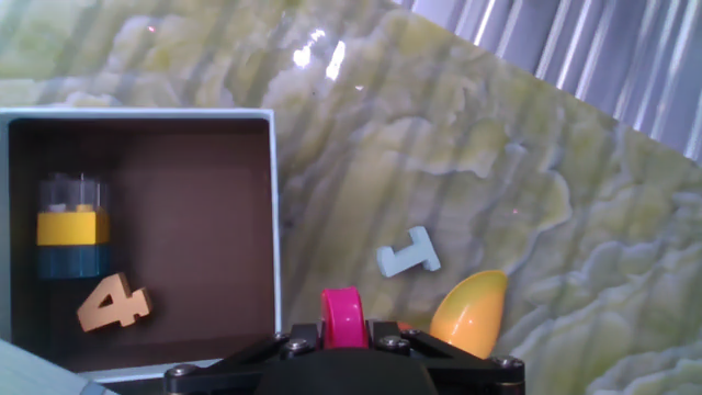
Along the camera's viewing axis, the surface at (245, 143) is 35 centimeters out.
Measured from the camera, the surface at (190, 377) is 11 centimeters away.
Out of the surface at (30, 90) and the surface at (636, 179), closest to the camera is the surface at (30, 90).
The straight-line distance between the surface at (89, 54) and the surface at (245, 143) is 12 centimeters.
